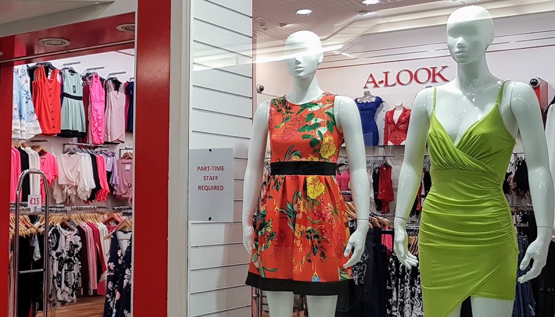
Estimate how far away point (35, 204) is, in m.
5.961
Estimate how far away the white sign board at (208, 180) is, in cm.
298.0
